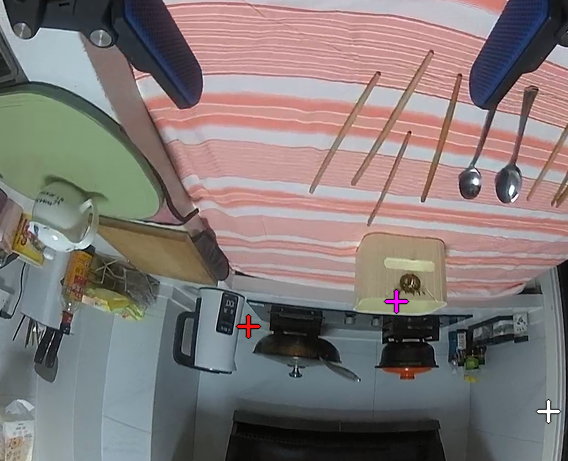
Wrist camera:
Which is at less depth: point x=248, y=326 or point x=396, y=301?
Going with point x=396, y=301.
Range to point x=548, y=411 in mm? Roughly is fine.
Its depth is about 667 millimetres.
